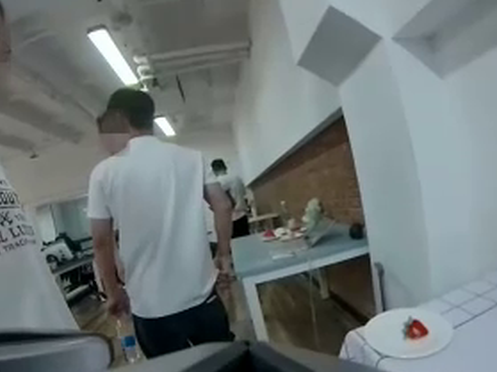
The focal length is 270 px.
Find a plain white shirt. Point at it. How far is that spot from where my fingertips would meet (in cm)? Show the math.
Where the fingertips would meet: at (237, 335), depth ≈ 10.7 cm
Plain white shirt: at (152, 221), depth ≈ 90.7 cm
Ahead = object depth − fingertip depth = 90.7 − 10.7 = 80.0 cm
Right of the fingertips ≈ -34.9 cm
Down from the fingertips ≈ -0.7 cm
Straight-line distance = √(ahead² + right² + down²) = √(80.0² + (-34.9)² + (-0.7)²) = 87.3 cm
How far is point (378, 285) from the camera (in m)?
1.093
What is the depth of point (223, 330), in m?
1.018
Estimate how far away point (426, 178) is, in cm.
74.4
